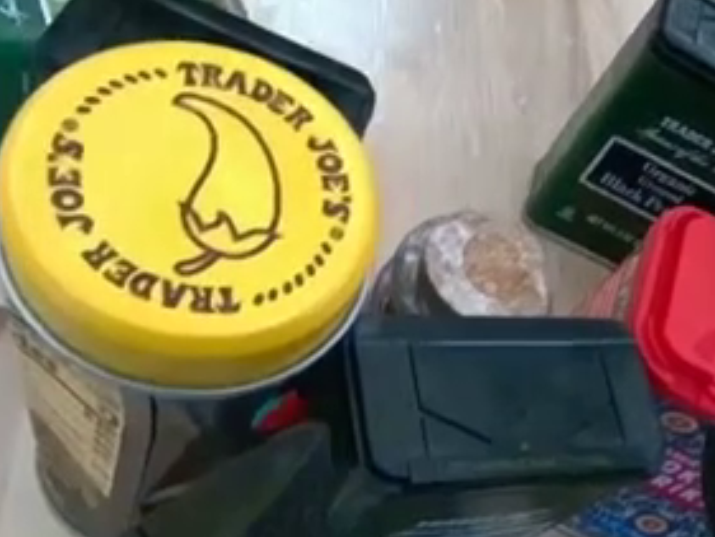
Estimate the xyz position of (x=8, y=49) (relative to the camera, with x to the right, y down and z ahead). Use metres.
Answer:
(-0.077, -0.048, 0.197)

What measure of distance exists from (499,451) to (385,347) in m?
0.025

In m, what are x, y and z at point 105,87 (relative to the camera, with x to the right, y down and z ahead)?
(-0.032, -0.023, 0.114)

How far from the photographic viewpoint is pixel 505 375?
13.8cm

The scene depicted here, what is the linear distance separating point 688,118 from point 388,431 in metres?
0.135

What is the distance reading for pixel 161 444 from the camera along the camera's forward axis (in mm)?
132

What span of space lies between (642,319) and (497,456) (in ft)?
0.151

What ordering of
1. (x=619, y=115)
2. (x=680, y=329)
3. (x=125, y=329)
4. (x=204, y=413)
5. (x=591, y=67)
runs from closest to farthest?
(x=125, y=329) → (x=204, y=413) → (x=680, y=329) → (x=619, y=115) → (x=591, y=67)

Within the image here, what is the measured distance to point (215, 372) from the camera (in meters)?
0.104

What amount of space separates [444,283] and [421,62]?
140 millimetres

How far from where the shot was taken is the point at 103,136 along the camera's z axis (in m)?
0.110

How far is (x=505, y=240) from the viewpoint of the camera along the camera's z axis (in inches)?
7.33

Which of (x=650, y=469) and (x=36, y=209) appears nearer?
(x=36, y=209)

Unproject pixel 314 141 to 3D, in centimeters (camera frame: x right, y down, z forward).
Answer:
(-0.6, -1.7, 11.7)

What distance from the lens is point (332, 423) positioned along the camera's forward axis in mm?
134

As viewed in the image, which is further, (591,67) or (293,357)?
(591,67)

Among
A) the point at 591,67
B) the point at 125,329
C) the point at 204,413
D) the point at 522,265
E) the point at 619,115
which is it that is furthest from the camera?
the point at 591,67

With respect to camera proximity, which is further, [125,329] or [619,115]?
[619,115]

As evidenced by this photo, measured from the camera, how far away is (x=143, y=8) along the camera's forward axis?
0.161 m

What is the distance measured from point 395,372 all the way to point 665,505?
0.305 ft

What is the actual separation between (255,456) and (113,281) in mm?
27

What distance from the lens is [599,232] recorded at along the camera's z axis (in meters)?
0.255

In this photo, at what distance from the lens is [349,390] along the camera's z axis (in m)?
0.131
